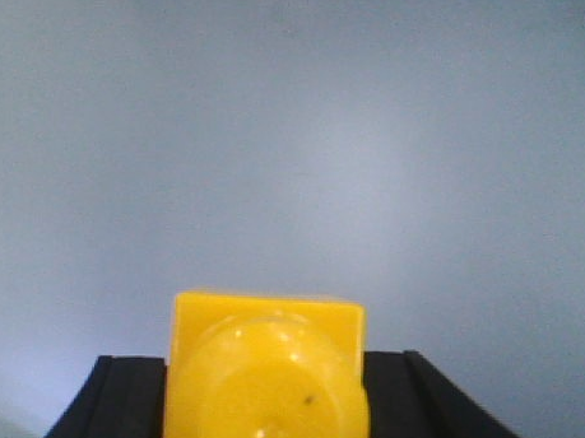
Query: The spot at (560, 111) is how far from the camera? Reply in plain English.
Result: Its depth is about 1.46 m.
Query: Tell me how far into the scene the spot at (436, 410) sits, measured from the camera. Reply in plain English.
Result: It's 0.11 m away.
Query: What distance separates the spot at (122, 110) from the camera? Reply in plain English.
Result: Roughly 1.24 m.
